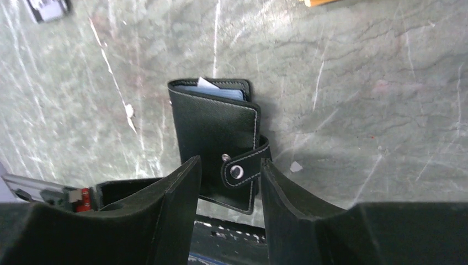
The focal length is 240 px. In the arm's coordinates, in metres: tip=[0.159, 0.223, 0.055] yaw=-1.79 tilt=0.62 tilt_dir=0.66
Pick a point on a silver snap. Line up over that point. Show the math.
Silver snap: pixel (236, 175)
Spot straight below the gripper: (250, 140)
Gap right in the picture ≈ -0.003 m
Gap up in the picture ≈ -0.022 m
Picture right, in the arm's axes = (cos(yaw), sin(yaw)) = (cos(-1.79), sin(-1.79)) = (-0.217, -0.976)
Picture up, in the arm's axes = (-sin(yaw), cos(yaw)) = (0.976, -0.217)
Move = gap right * picture right + gap up * picture up = -0.003 * (-0.217, -0.976) + (-0.022) * (0.976, -0.217) = (-0.021, 0.008) m
Goal = tip + move = (0.159, 0.223) + (-0.021, 0.008) = (0.138, 0.231) m
Distance to move = sqrt((-0.021)^2 + 0.008^2) = 0.022 m
Lined up before the move (within 0.02 m)? 0.022 >= 0.02, so no
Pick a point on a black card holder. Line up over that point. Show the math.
Black card holder: pixel (217, 121)
Spot straight below the gripper: (250, 140)
Gap right in the picture ≈ -0.027 m
Gap up in the picture ≈ 0.009 m
Picture right, in the arm's axes = (cos(yaw), sin(yaw)) = (cos(-1.79), sin(-1.79)) = (-0.217, -0.976)
Picture up, in the arm's axes = (-sin(yaw), cos(yaw)) = (0.976, -0.217)
Move = gap right * picture right + gap up * picture up = -0.027 * (-0.217, -0.976) + 0.009 * (0.976, -0.217) = (0.015, 0.024) m
Goal = tip + move = (0.159, 0.223) + (0.015, 0.024) = (0.174, 0.247) m
Distance to move = sqrt(0.015^2 + 0.024^2) = 0.028 m
Lined up before the move (within 0.02 m)? 0.028 >= 0.02, so no
